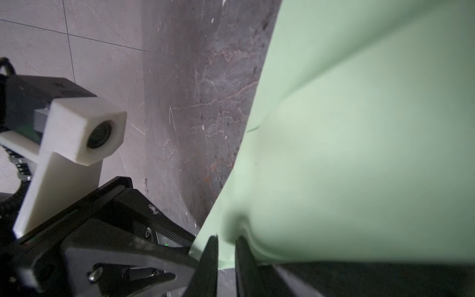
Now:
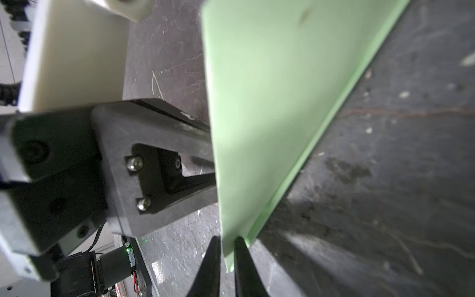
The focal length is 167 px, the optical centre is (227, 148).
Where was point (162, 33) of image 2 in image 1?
[175, 77]
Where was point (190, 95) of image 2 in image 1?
[191, 135]
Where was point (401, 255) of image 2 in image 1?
out of view
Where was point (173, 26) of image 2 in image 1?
[181, 74]
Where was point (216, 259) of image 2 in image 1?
on the gripper
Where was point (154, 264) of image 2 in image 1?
hidden
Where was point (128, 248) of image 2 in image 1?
hidden
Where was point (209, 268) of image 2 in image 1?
on the gripper
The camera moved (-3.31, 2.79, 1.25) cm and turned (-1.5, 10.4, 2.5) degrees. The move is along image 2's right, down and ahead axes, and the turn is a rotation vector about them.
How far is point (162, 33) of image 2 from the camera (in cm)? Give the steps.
Match in image 1: (175, 77)
Lens distortion: small, but non-square pixels can throw off triangulation
Depth by eye ≈ 16.6 cm
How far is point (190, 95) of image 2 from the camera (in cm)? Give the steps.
Match in image 1: (191, 135)
Lens distortion: small
Corrected for the turn = (191, 135) rotated by (1.5, -10.4, -2.5) degrees = (157, 132)
Parallax in y = 132 - 95 = 37 px
Pixels from centre = 132 - 148 = -16 px
Depth = (focal length × move down - pixels from centre × move ahead) / parallax = (167 × 2.79 - (-16) × 1.25) / 37 = (465.93 - (-20)) / 37 = 485.93 / 37 = 13.1 cm
